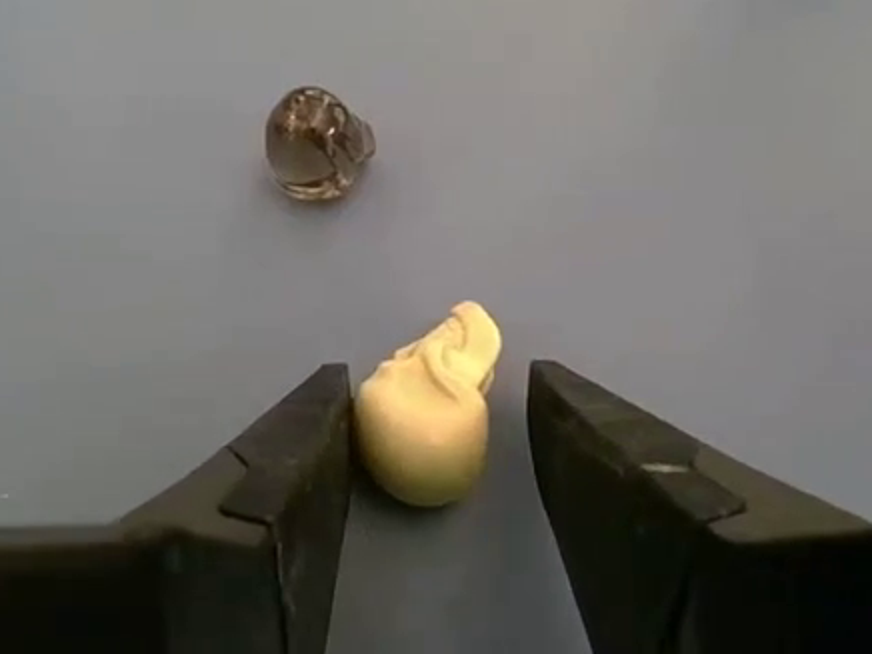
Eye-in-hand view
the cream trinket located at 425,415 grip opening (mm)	20
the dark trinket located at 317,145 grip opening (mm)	20
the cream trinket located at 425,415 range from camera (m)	0.095
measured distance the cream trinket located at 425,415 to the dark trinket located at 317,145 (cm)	5.5
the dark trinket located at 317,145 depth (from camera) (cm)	12.1
